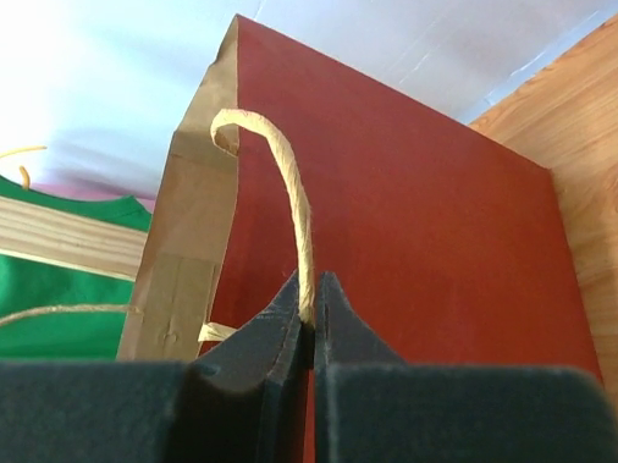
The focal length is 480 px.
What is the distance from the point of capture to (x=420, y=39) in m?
0.408

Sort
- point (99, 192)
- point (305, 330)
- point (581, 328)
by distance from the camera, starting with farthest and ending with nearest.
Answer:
point (99, 192) > point (581, 328) > point (305, 330)

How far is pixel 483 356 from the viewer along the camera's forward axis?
0.770ft

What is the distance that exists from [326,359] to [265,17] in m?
0.391

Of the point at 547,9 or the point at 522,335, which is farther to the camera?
the point at 547,9

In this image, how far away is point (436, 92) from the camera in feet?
1.518

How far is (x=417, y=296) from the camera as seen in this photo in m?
0.224

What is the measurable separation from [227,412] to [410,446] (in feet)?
0.067

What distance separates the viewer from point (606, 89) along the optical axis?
337 millimetres

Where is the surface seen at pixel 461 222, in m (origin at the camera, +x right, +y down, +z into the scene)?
(0.087, -0.005, 0.267)

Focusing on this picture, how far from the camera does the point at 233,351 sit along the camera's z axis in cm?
8.4

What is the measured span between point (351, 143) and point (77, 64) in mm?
382

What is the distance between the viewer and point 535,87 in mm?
404

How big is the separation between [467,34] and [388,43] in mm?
68

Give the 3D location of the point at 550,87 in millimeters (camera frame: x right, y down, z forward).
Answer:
(205, -123, 388)

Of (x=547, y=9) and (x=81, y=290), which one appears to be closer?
(x=547, y=9)

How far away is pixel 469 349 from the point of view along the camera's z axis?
231 mm

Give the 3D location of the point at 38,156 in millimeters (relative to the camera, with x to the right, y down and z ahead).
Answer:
(-369, -102, 664)

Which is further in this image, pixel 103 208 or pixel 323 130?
pixel 103 208

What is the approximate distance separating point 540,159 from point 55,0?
43.9 cm

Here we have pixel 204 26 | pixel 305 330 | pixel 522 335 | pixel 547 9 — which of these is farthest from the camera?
pixel 204 26

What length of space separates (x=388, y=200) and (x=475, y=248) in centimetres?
6.5

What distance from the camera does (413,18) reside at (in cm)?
39.0
